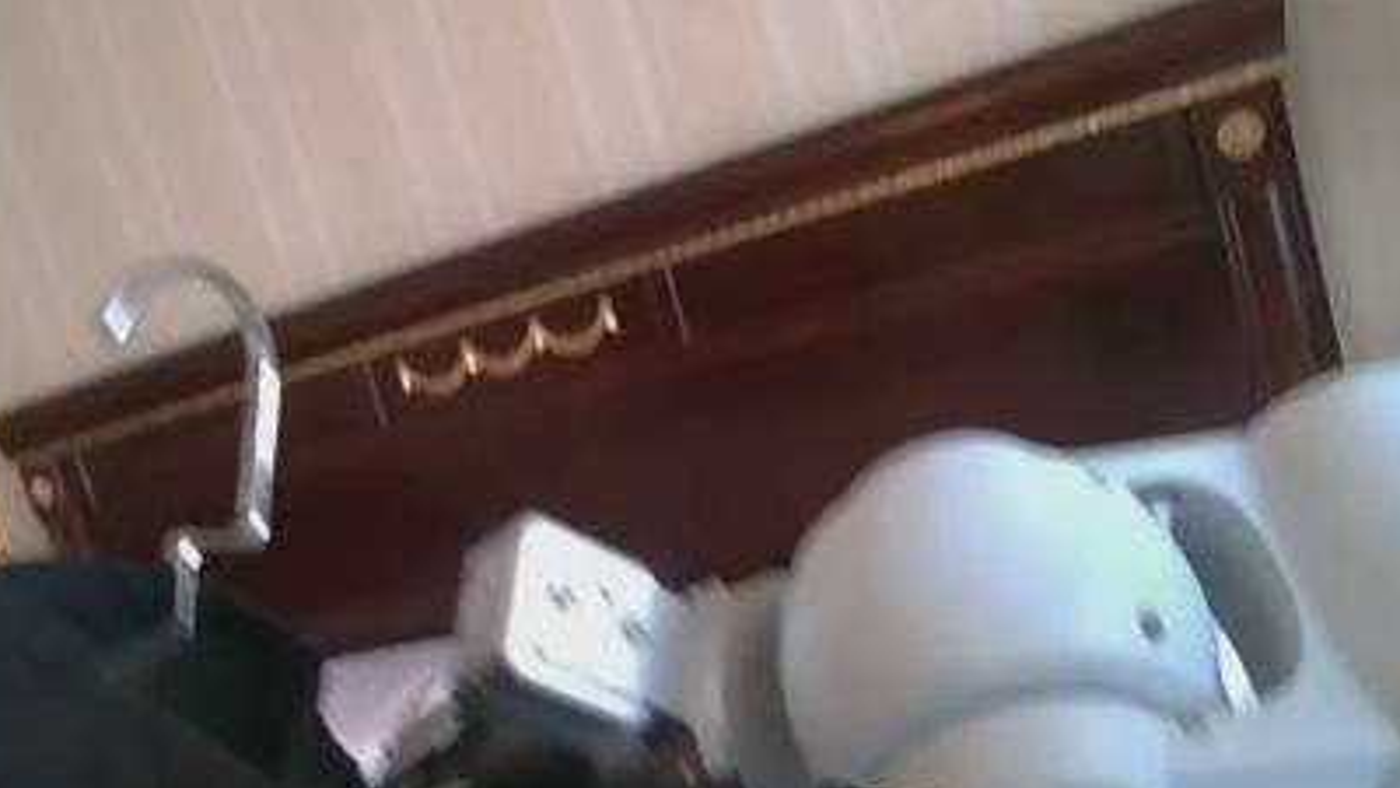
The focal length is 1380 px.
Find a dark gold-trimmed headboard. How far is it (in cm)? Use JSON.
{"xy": [1055, 250], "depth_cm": 151.8}
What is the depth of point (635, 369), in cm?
178.7
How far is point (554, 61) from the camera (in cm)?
176.9
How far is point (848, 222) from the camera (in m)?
1.61
